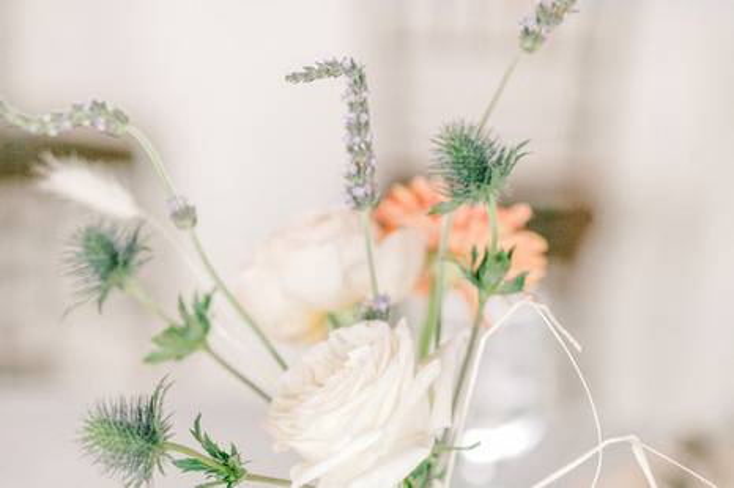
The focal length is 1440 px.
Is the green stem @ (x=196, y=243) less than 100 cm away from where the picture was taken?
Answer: yes
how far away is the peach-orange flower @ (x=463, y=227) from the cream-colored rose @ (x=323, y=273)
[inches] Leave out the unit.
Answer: 3.2
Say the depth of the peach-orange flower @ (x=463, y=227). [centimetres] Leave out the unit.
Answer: 61.9
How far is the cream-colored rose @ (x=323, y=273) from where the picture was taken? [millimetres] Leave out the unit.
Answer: 567
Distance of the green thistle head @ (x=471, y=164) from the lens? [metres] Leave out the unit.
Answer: 0.498
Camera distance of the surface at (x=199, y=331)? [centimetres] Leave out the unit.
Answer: 54.9
